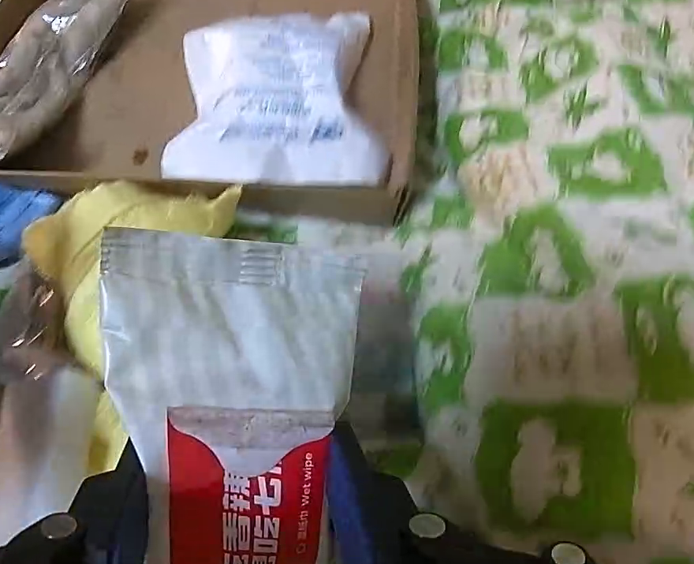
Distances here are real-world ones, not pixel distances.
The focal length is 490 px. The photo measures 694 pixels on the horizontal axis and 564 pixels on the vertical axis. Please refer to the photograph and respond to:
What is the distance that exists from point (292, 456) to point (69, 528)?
52 mm

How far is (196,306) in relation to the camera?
0.103 m

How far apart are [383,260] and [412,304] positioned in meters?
0.030

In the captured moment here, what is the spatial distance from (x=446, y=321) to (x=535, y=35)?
158 millimetres

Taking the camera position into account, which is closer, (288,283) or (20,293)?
(288,283)

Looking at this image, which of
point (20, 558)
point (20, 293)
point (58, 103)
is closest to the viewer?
point (20, 558)

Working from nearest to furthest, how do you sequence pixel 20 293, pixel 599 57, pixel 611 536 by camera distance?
pixel 611 536, pixel 599 57, pixel 20 293

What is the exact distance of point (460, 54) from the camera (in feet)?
0.817

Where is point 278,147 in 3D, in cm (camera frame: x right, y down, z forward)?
(-3.1, -6.5, 22.7)

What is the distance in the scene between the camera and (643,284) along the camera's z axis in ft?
0.398

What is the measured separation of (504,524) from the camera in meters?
0.115

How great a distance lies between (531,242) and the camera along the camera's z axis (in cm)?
15.8

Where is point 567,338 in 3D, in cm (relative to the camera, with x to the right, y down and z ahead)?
(6.4, 1.5, 13.0)

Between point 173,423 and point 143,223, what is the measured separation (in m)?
0.103

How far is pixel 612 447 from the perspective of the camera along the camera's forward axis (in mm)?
103

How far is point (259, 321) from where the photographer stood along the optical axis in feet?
0.354

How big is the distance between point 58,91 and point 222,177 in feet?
0.428

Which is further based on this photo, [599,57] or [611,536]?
[599,57]

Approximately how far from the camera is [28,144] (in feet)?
0.745

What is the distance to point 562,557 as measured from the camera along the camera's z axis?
70 millimetres

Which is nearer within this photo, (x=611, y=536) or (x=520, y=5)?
(x=611, y=536)

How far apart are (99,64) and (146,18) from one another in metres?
0.050

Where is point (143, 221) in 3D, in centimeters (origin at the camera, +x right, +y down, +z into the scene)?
(-7.7, -2.4, 17.5)
